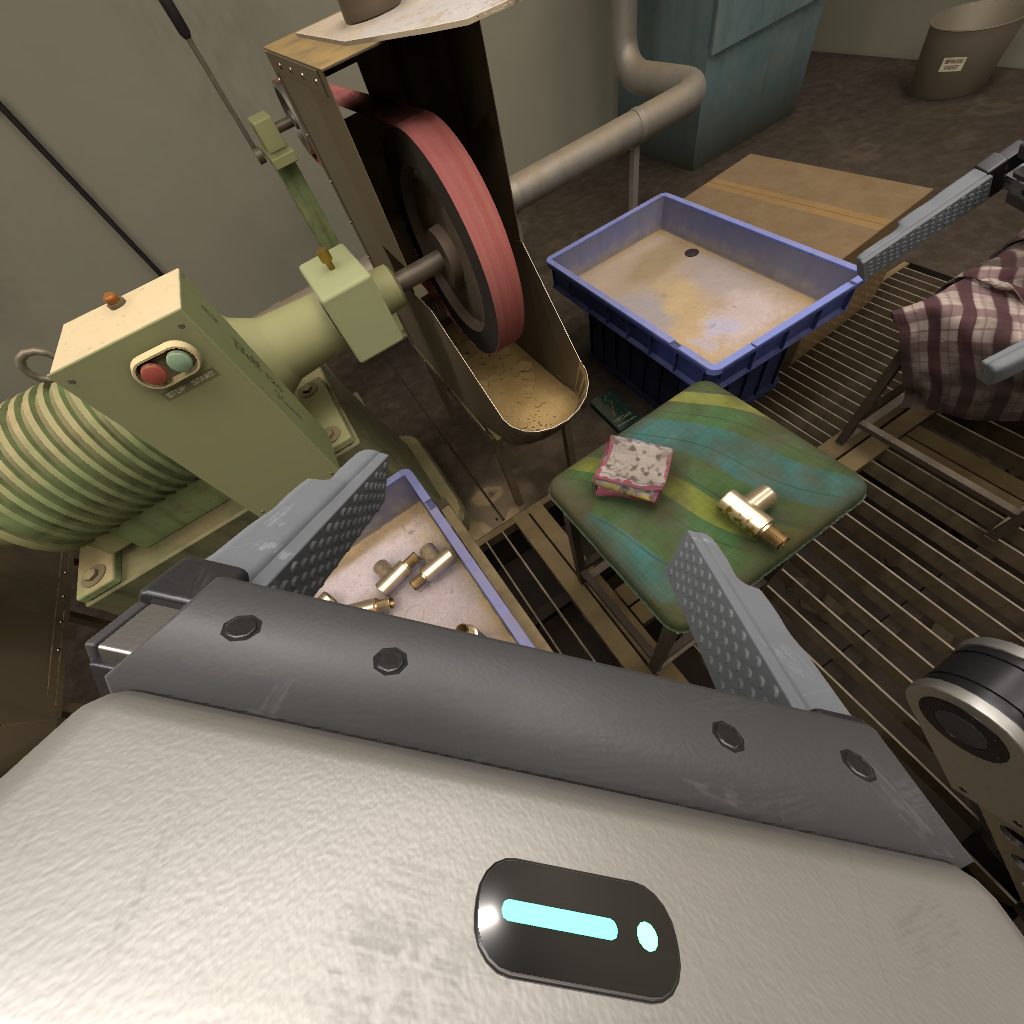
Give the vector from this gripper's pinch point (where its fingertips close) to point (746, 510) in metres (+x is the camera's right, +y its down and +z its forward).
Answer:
(0.284, -0.003, 0.357)

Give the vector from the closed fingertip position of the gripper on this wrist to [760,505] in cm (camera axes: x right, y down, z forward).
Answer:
(30.4, -0.9, 36.0)

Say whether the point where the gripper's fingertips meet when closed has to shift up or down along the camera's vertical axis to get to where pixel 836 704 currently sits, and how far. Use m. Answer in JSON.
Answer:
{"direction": "down", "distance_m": 0.041}

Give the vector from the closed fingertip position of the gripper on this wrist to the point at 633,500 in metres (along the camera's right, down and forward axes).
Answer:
(0.166, -0.018, 0.433)

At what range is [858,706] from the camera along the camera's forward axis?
75.5 centimetres

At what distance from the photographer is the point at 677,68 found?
4.656 feet

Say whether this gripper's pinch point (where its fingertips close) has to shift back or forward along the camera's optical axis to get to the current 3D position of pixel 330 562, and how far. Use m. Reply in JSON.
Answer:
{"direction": "back", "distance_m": 0.042}

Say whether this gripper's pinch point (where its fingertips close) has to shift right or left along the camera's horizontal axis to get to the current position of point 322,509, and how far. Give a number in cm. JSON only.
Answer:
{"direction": "left", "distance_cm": 5.8}

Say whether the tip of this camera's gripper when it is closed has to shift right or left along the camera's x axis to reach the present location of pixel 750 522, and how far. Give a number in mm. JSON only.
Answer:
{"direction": "right", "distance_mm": 287}

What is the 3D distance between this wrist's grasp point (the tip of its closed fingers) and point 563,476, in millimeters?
489

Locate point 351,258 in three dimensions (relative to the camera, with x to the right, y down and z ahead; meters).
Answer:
(-0.248, -0.392, 0.631)

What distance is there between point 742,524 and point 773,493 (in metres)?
0.06

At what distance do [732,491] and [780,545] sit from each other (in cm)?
8.5

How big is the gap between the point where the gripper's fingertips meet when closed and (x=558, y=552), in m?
0.92

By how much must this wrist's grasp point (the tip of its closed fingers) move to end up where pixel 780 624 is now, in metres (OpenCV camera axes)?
(0.065, 0.029, -0.041)

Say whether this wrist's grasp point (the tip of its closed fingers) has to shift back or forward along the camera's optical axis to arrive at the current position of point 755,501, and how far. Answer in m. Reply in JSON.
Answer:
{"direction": "forward", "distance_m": 0.361}

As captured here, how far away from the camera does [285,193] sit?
5.153 feet

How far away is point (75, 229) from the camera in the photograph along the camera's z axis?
1.36m

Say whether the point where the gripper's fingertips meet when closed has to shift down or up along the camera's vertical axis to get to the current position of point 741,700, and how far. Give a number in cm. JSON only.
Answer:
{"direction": "down", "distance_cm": 3.0}

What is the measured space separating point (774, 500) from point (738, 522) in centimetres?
5.4
